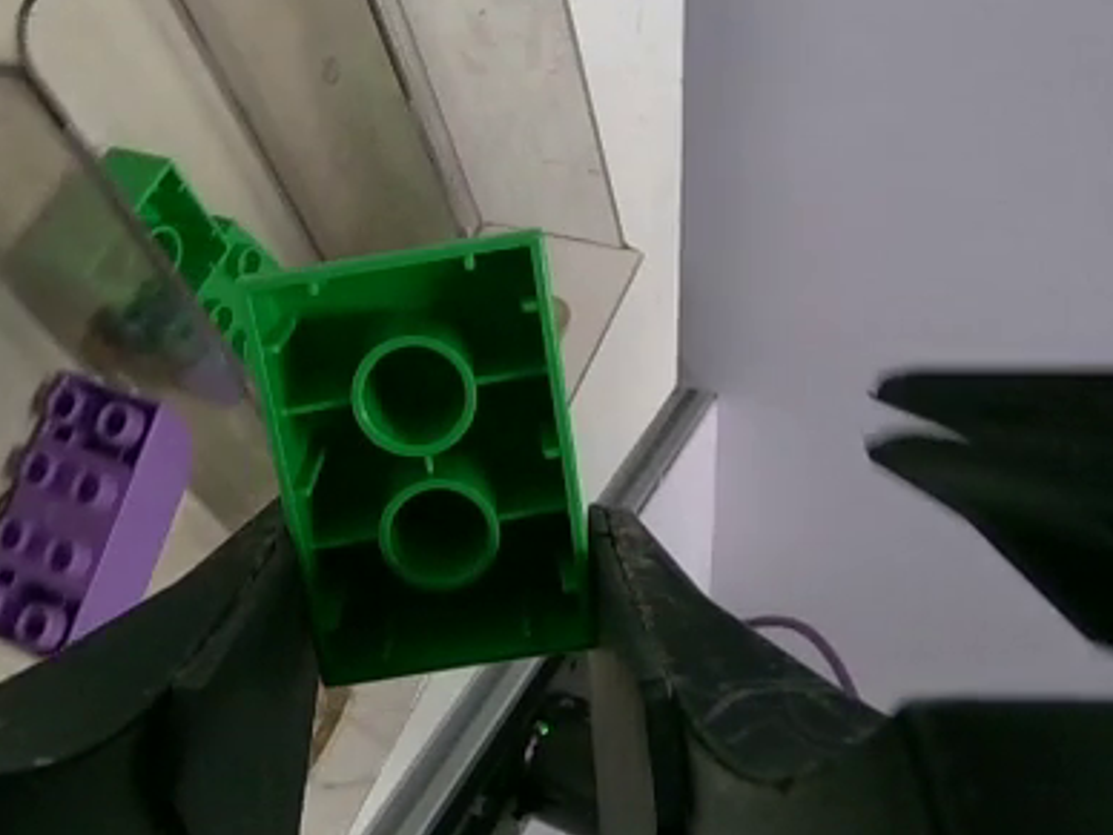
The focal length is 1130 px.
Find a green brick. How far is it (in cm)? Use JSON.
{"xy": [408, 371], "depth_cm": 13.6}
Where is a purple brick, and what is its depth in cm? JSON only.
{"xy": [81, 523], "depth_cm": 25.5}
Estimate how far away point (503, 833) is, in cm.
60.5
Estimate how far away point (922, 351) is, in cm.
68.9
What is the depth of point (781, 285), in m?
0.71
